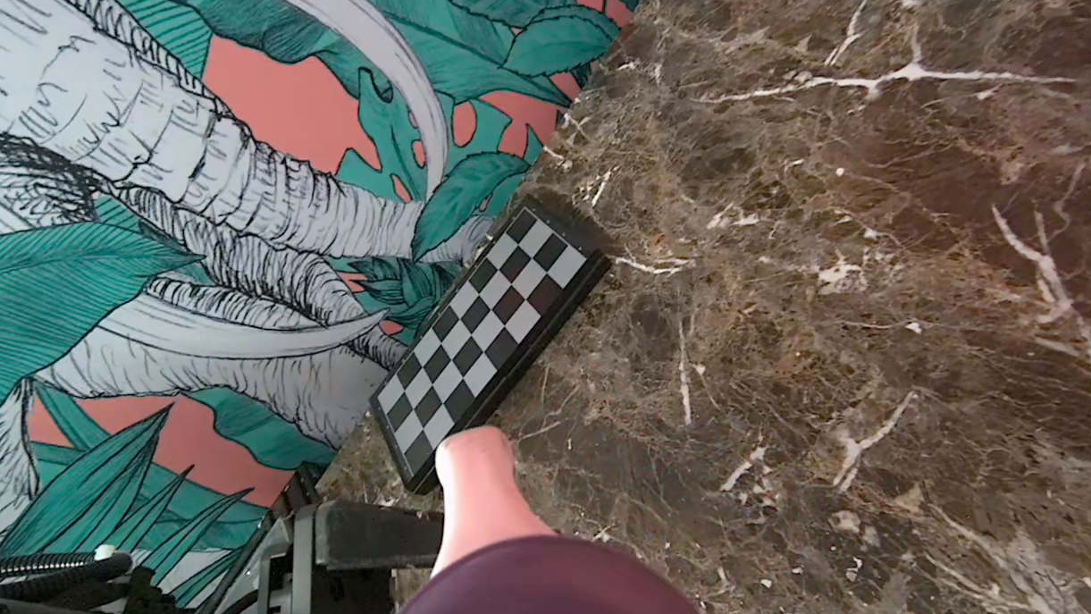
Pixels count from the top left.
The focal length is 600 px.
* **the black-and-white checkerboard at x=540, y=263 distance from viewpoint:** 23 inches
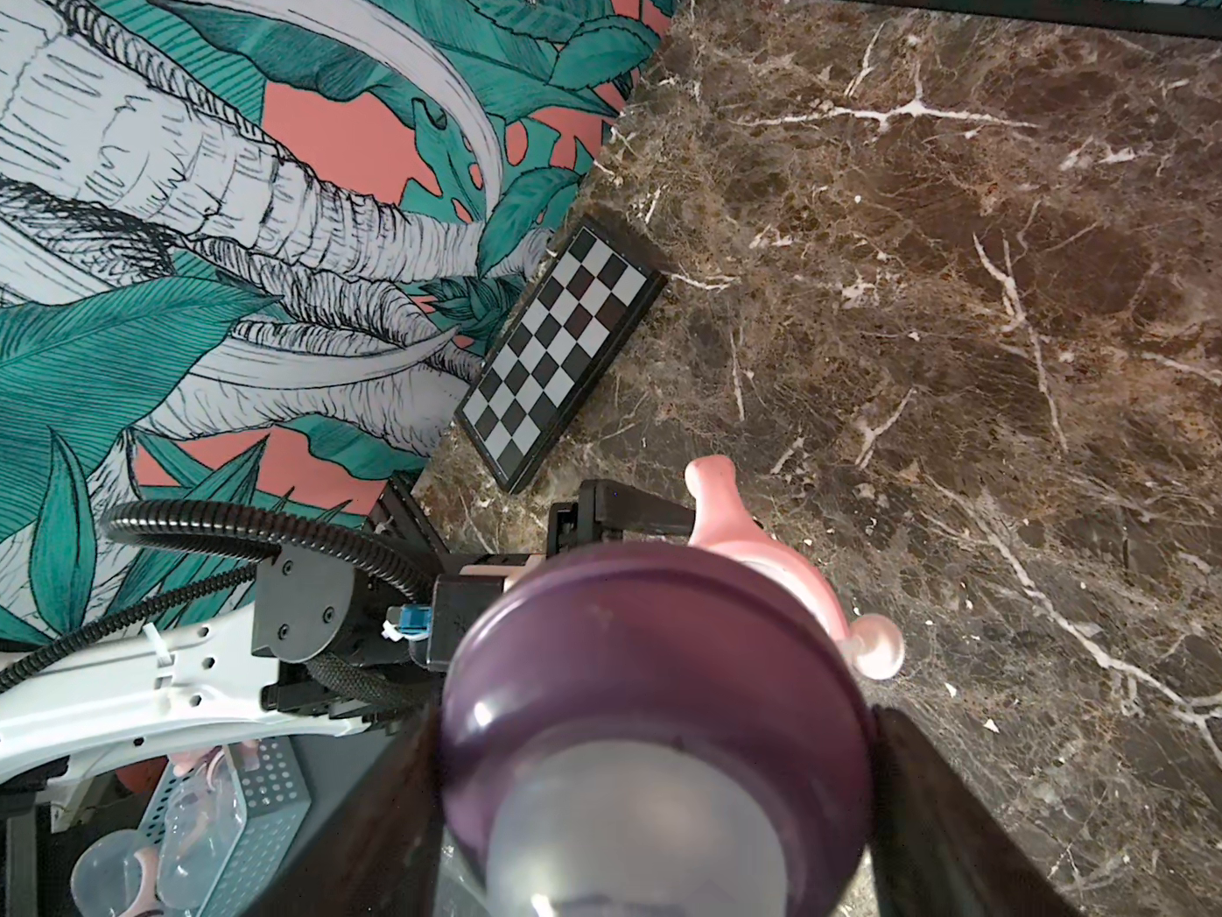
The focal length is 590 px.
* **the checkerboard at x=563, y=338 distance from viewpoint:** 26 inches
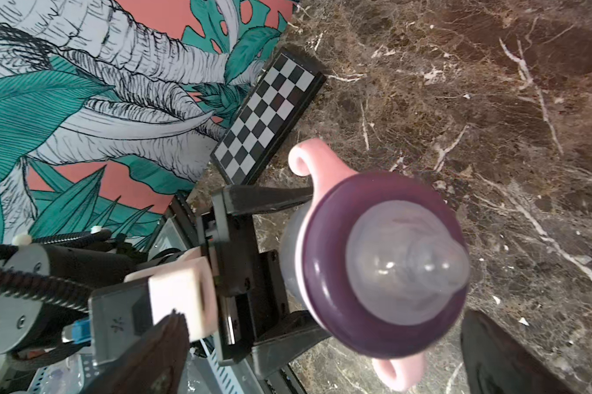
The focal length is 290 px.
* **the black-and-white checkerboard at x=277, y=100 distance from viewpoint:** 23 inches
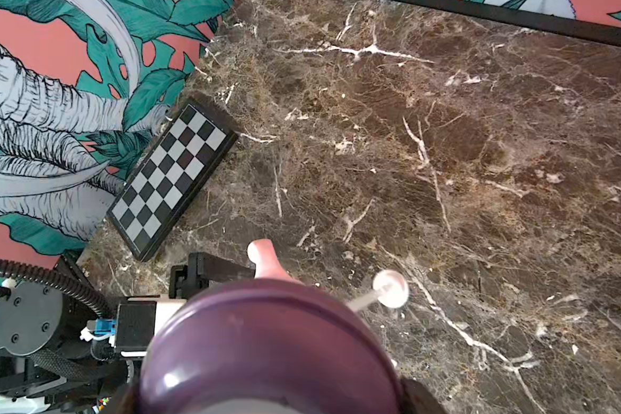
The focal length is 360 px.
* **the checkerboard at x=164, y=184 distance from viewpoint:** 26 inches
